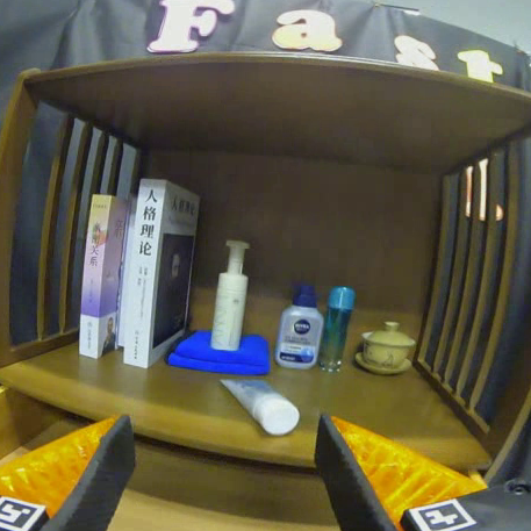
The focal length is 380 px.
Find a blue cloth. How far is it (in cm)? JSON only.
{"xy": [193, 354], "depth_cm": 49.9}
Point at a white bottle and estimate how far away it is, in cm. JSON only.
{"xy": [229, 282], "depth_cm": 55.0}
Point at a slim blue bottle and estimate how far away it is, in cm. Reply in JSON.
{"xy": [343, 296], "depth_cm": 51.7}
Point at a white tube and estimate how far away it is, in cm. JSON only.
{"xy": [275, 413], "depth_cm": 32.5}
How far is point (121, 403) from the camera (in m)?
0.36
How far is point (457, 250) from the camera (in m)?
0.48
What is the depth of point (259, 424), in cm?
34.9
